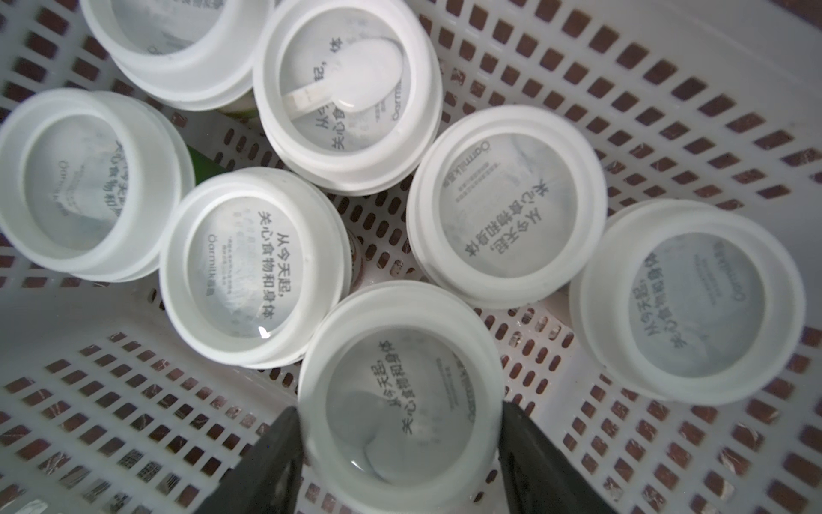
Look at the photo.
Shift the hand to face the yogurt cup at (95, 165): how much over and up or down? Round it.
I'd say 5 inches left and 3 inches up.
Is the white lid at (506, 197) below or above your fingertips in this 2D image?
The white lid at (506, 197) appears above the fingertips in the 2D image.
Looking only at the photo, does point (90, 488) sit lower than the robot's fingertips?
Yes.
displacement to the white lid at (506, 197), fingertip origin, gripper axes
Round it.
Move 1 inch right, 2 inches up and 2 inches forward.
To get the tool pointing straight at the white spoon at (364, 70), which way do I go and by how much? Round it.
Adjust 1 inch left and 4 inches up.
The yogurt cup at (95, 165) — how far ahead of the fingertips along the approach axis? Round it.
Close to 2 inches.
